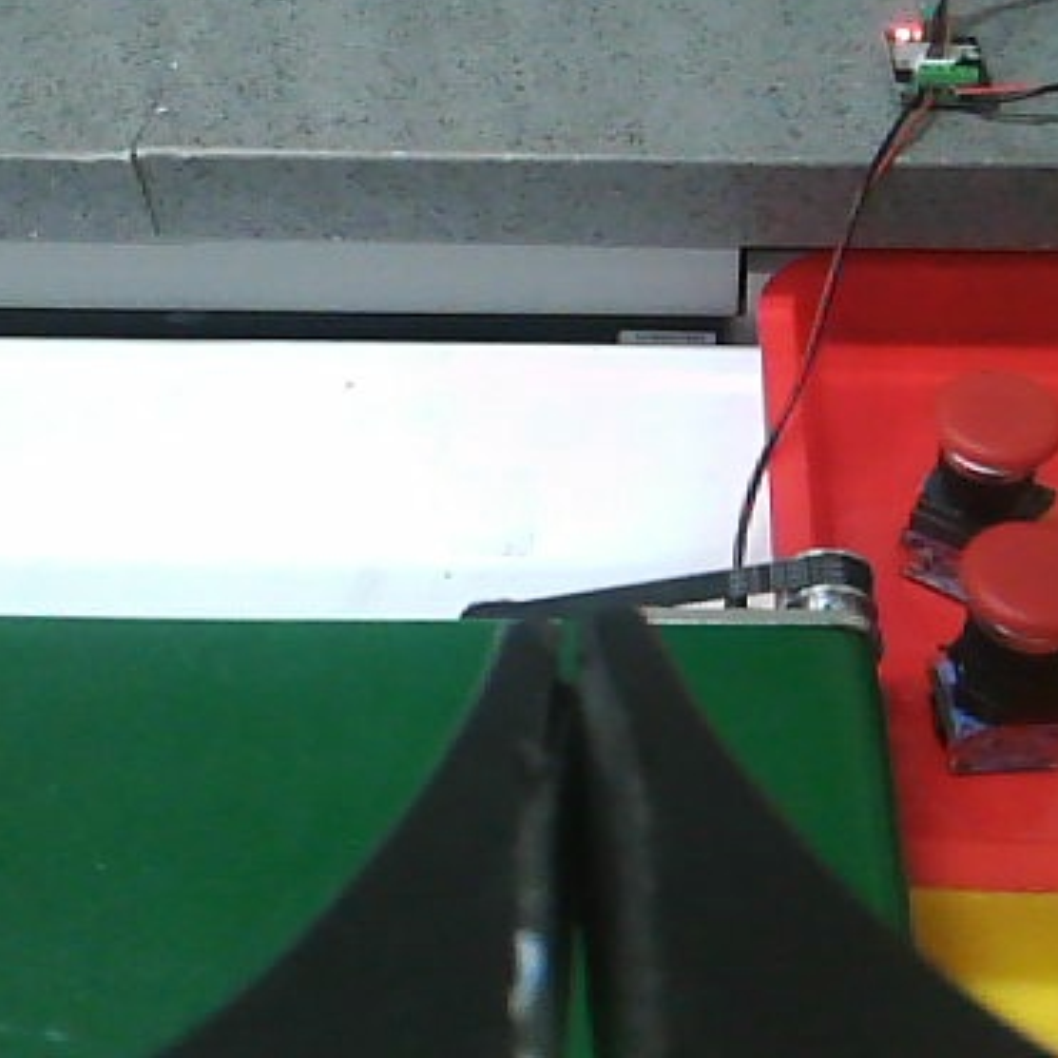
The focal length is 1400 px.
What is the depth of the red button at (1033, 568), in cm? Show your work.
Real size ≈ 3.6 cm
Edges: (1033, 523), (1033, 651)
Size in pixels = 651 − 523 = 128 px
Depth = focal length × real size / size in pixels = 1400 × 3.6 / 128 = 39.4 cm
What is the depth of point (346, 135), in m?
0.51
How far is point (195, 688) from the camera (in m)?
0.37
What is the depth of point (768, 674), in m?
0.36
